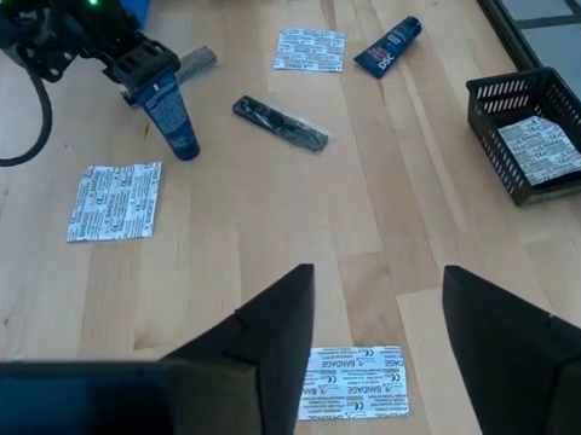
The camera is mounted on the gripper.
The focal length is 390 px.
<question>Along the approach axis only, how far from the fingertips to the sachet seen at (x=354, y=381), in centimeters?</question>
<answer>16.4 centimeters.</answer>
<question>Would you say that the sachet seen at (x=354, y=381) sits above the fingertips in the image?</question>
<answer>No.</answer>
